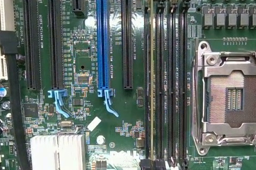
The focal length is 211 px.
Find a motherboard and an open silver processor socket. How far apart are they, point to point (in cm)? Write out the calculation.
Motherboard: pixel (88, 76), depth ≈ 18.7 cm
Open silver processor socket: pixel (235, 99), depth ≈ 18.9 cm
Difference across the image ≈ 13.4 cm
Depth difference = 18.9 − 18.7 = 0.2 cm
Total distance = √(difference across the image² + depth difference²) = √(13.4² + 0.2²) = 13.4 cm
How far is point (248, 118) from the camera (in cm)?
19.0
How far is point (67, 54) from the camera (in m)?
0.185
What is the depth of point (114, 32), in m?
0.184
